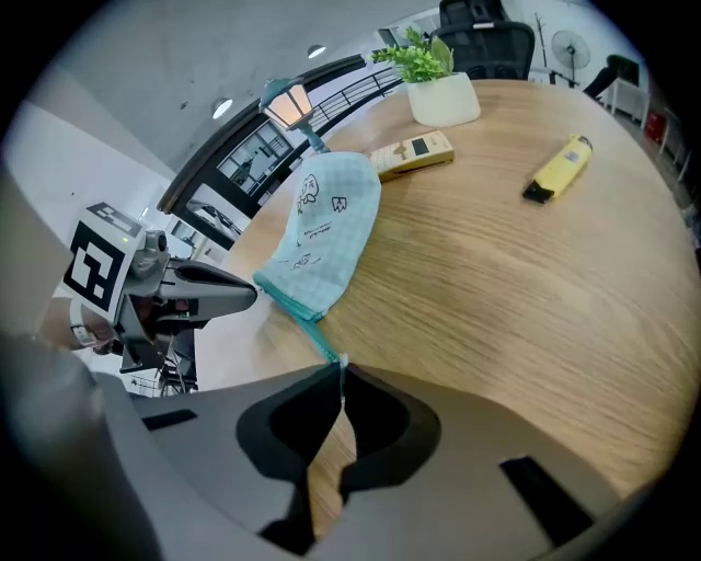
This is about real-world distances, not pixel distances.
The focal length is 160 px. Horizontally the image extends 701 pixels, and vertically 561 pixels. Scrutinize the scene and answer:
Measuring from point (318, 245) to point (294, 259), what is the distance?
0.122 feet

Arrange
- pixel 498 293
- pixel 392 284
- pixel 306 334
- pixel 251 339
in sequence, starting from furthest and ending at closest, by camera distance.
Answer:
pixel 251 339, pixel 306 334, pixel 392 284, pixel 498 293

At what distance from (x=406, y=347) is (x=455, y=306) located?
0.039m

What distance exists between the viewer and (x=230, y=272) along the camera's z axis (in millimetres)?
322

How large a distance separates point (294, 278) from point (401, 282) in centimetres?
10.6

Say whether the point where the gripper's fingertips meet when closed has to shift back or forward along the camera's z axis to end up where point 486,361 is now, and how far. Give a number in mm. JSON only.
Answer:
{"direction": "back", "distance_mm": 39}

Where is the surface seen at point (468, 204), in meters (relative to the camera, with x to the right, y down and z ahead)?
(0.099, -0.066, 0.111)

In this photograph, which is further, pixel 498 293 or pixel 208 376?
pixel 208 376

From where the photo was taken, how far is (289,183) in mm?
394

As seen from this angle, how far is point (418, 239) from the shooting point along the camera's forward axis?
122 millimetres

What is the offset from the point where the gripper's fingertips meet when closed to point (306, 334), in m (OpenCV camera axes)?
(-0.030, -0.009, 0.033)

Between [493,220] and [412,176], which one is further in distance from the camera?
[412,176]

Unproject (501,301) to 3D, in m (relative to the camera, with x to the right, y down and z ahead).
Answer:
(0.088, 0.010, 0.075)

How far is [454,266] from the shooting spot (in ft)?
0.325

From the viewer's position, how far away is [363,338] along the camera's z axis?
112mm

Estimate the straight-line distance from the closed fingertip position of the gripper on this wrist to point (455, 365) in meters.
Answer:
0.073

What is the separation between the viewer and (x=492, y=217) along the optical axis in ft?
0.315

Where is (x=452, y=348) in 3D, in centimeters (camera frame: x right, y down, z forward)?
(5.9, 3.6, 8.0)

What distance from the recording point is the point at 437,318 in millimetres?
92

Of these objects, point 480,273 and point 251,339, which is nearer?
point 480,273

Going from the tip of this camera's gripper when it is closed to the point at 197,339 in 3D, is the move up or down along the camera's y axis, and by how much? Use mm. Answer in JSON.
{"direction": "down", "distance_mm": 71}

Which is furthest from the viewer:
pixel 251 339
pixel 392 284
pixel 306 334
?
pixel 251 339

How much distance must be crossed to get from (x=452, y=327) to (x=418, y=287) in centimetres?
3.4

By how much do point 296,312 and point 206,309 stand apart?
0.090 meters

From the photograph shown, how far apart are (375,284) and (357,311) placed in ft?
0.081

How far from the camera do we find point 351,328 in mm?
119

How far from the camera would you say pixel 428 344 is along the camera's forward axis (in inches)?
3.47
